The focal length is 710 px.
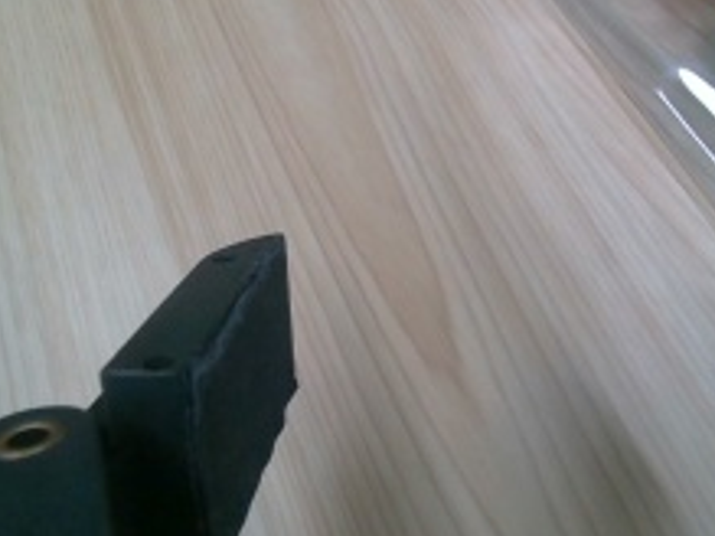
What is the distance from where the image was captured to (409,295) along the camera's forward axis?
5.39 inches

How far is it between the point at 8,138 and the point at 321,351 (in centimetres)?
8.9

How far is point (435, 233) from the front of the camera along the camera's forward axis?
0.468 ft

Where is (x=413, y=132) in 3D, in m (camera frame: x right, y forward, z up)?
(0.012, 0.155, 0.030)

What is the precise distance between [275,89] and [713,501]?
0.122m

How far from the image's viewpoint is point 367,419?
0.417ft

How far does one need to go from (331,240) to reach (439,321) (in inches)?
1.10

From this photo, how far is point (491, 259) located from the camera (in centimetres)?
13.8

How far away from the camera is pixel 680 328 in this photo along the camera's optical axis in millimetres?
127

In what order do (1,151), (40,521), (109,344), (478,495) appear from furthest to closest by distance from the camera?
(1,151) > (109,344) > (478,495) > (40,521)

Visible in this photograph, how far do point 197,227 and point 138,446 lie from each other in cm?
8.5

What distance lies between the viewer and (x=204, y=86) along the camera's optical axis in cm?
16.7

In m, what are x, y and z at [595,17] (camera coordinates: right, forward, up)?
(0.058, 0.164, 0.061)

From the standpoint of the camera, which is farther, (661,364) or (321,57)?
(321,57)

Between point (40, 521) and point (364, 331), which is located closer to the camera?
point (40, 521)

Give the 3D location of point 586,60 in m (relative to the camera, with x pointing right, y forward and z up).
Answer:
(0.053, 0.159, 0.049)

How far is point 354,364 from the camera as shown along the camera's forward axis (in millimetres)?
132

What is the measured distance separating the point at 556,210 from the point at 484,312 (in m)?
0.027

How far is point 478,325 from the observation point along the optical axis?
0.132m

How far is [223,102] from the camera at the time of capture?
0.164 meters

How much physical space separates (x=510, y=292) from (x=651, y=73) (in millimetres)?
66

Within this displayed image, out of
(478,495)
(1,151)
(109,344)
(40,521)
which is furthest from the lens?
(1,151)

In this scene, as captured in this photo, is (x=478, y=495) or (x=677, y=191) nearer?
(x=478, y=495)
